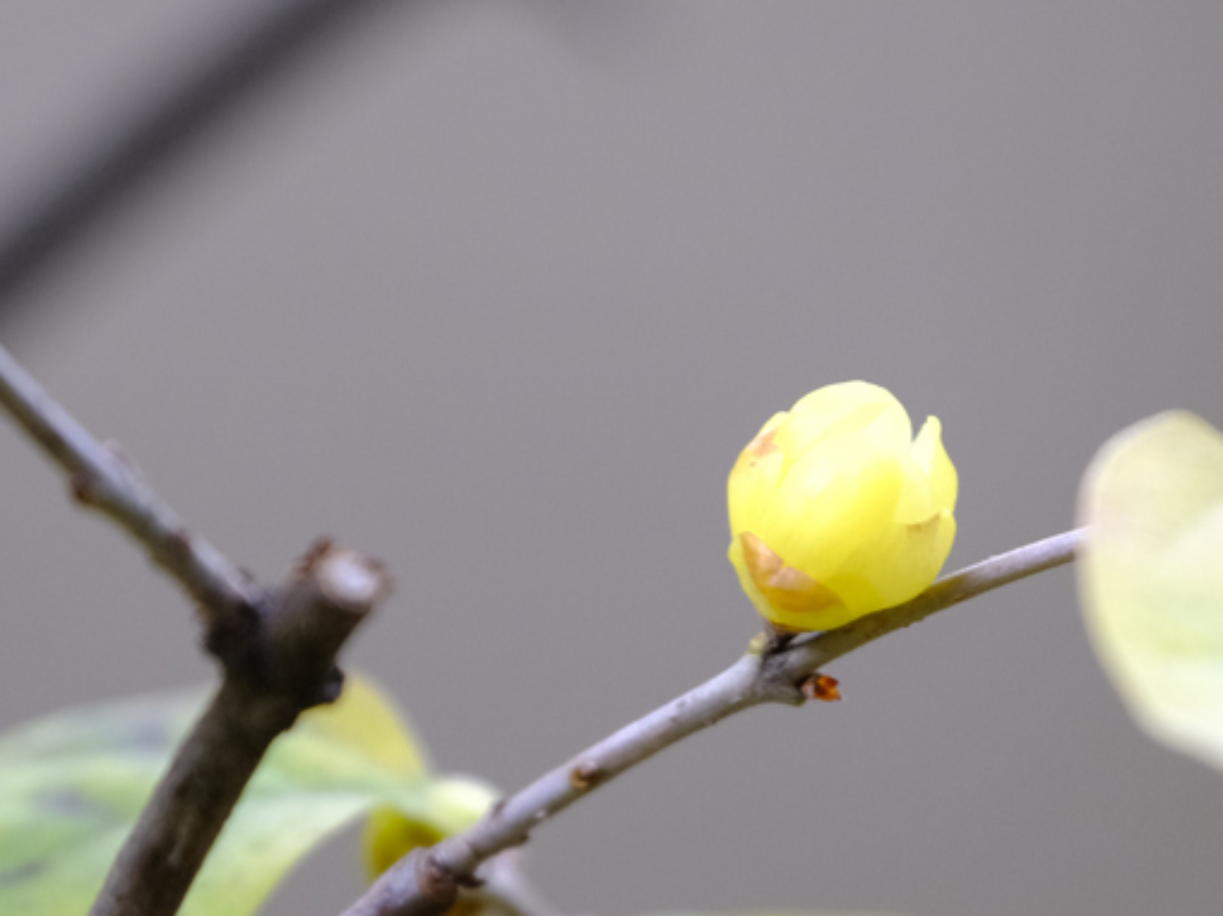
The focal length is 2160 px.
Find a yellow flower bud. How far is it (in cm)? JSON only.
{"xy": [839, 508], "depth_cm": 9.3}
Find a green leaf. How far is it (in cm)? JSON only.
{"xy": [34, 878], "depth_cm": 12.2}
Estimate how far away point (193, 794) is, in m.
0.088
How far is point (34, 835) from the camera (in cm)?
12.4
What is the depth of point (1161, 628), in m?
0.073
